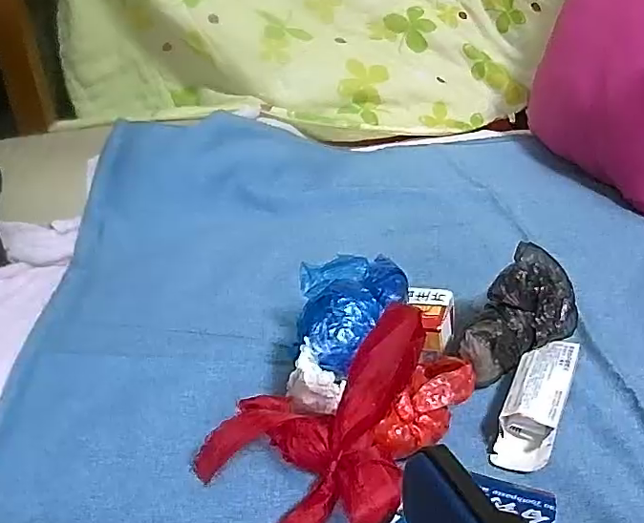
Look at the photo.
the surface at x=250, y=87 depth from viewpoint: 982 mm
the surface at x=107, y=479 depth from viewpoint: 358 mm
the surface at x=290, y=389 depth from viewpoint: 392 mm
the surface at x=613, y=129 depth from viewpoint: 664 mm
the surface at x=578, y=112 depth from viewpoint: 724 mm
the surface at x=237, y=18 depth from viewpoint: 971 mm
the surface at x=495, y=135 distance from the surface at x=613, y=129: 286 mm
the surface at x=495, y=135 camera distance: 935 mm
